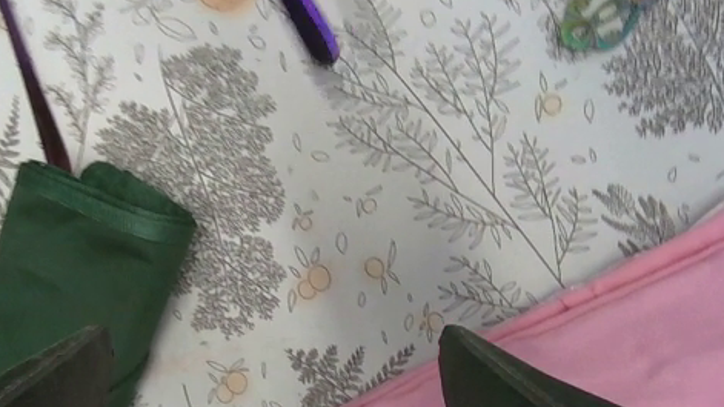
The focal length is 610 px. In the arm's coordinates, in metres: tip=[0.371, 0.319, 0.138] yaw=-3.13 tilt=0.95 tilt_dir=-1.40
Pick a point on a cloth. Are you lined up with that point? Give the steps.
Cloth: pixel (632, 337)
Going straight down, the gripper lands at: (333, 324)
Gap right in the image ~ 0.113 m
Gap up in the image ~ -0.003 m
Image right, in the arm's axes = (cos(yaw), sin(yaw)) = (cos(-3.13), sin(-3.13)) = (-1.000, -0.012)
Image up, in the arm's axes = (-sin(yaw), cos(yaw)) = (0.012, -1.000)
Move = gap right * image right + gap up * image up = 0.113 * (-1.000, -0.012) + (-0.003) * (0.012, -1.000) = (-0.113, 0.002) m
New position = tip + move = (0.371, 0.319) + (-0.113, 0.002) = (0.258, 0.321) m
Distance to move = sqrt((-0.113)**2 + 0.002**2) = 0.113 m
Lined up (within 0.02 m)? 0.113 >= 0.02, so no
